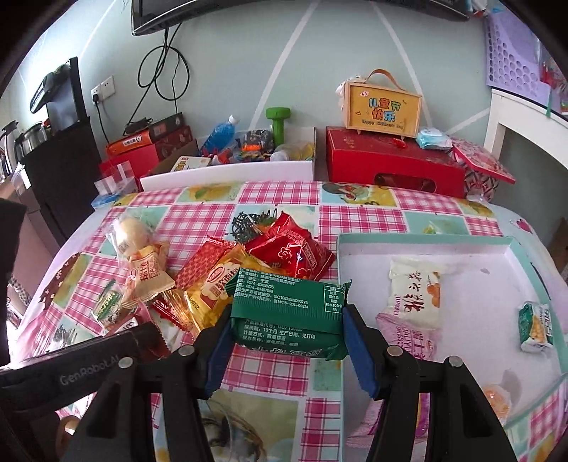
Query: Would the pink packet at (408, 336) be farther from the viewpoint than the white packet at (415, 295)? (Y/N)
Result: N
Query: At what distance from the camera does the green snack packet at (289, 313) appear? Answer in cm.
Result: Its depth is about 10.8 cm.
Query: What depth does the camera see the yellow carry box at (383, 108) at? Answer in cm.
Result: The depth is 43.6 cm.
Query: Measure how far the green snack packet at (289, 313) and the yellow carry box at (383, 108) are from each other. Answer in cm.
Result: Just about 57.1 cm.
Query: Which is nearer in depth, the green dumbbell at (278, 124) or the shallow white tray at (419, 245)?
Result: The shallow white tray is nearer the lens.
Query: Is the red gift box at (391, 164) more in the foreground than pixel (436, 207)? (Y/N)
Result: N
